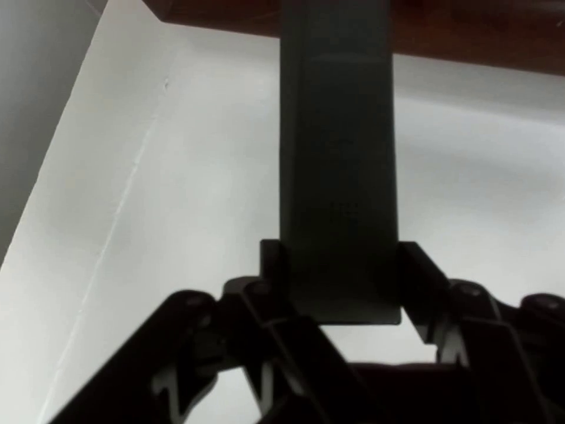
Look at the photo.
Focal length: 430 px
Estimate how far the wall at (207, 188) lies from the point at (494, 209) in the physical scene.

Looks like 24.7 centimetres.

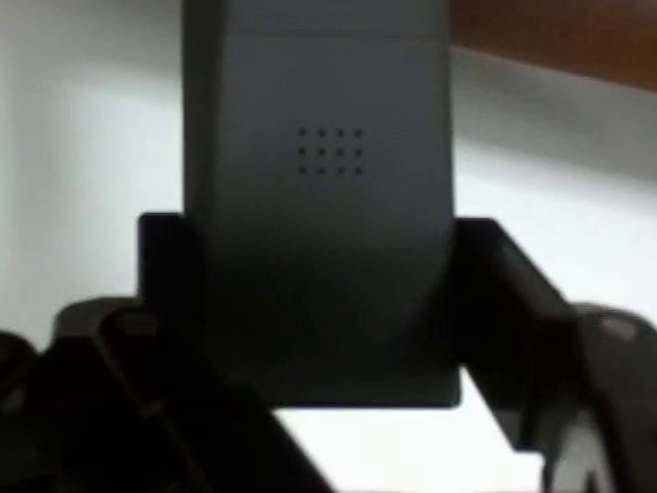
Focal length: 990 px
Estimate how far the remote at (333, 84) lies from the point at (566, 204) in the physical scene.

Looks like 28.2 centimetres.

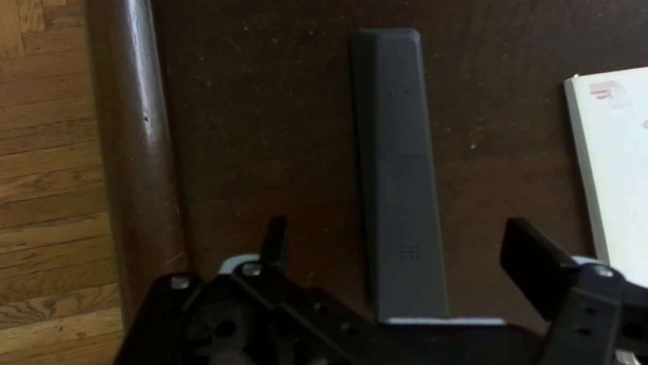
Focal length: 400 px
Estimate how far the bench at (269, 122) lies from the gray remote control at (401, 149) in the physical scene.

Looks like 8.3 centimetres.

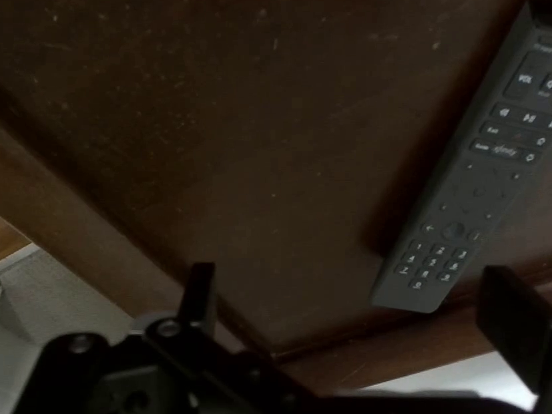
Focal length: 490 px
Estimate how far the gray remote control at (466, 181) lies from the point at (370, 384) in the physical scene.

Looks like 18.3 centimetres.

